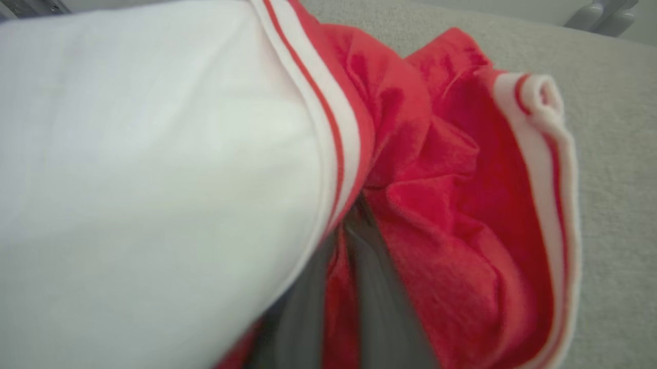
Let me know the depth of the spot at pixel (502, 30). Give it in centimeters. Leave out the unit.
14.3

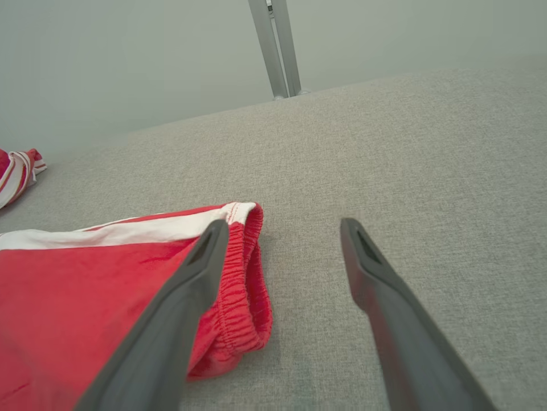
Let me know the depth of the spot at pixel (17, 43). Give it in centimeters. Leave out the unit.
64.3

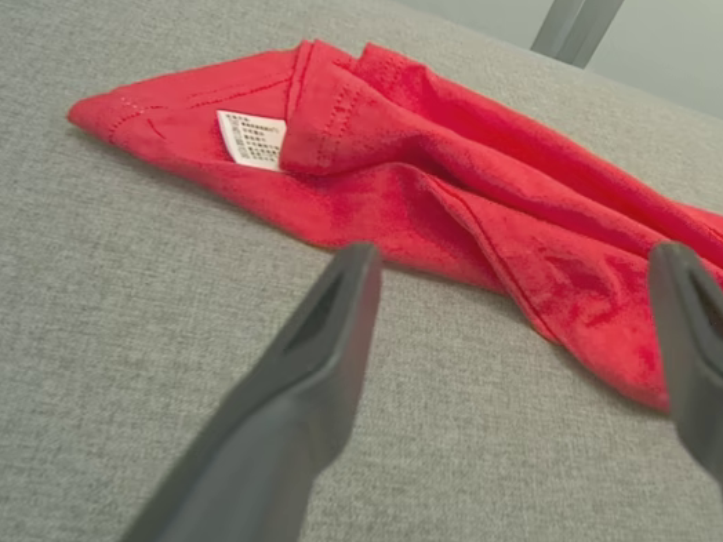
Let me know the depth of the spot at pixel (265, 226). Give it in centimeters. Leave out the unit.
23.1

